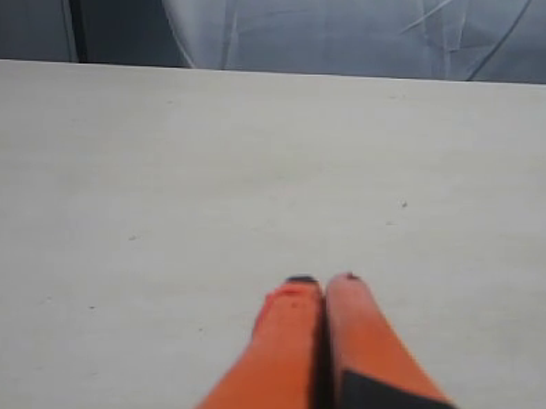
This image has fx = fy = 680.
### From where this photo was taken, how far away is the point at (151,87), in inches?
25 inches

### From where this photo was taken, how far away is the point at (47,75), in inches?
26 inches

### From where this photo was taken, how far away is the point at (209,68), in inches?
29 inches

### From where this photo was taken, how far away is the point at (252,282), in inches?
16 inches

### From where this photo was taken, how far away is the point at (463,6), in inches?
28 inches

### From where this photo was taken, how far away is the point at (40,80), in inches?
25 inches

